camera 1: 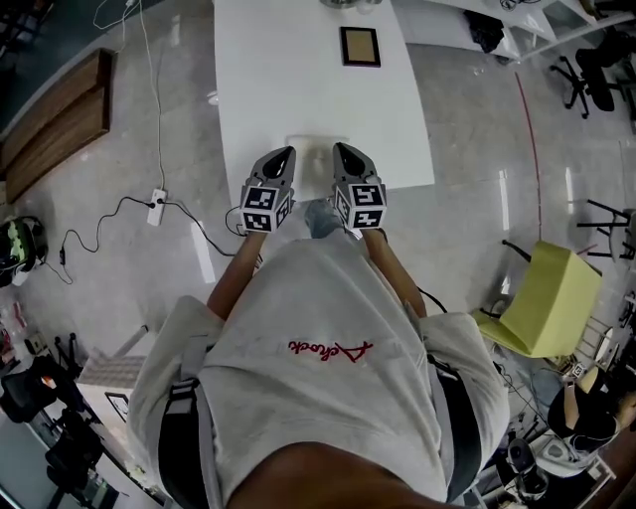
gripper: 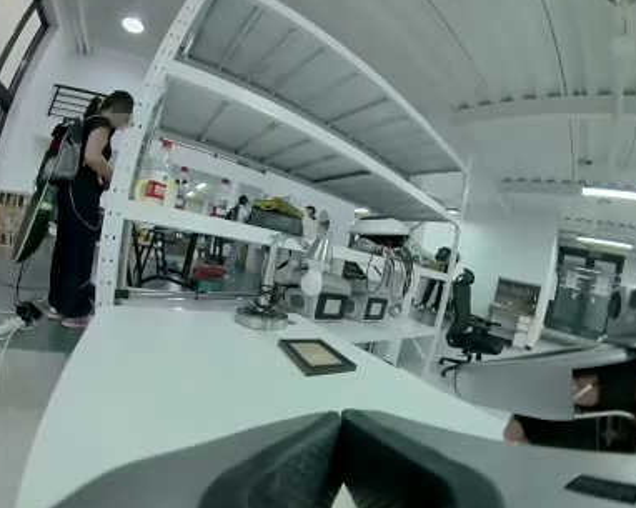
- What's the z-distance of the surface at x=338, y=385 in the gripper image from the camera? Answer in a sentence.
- Relative to the camera, the surface at x=338, y=385 in the gripper image sits at a depth of 387 mm.
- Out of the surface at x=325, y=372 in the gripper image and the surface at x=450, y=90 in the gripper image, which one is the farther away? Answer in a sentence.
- Between the surface at x=325, y=372 in the gripper image and the surface at x=450, y=90 in the gripper image, the one lying at greater depth is the surface at x=450, y=90 in the gripper image.
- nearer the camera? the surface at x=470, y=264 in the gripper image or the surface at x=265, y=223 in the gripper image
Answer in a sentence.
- The surface at x=470, y=264 in the gripper image and the surface at x=265, y=223 in the gripper image differ in depth, and the closer of them is the surface at x=265, y=223 in the gripper image.
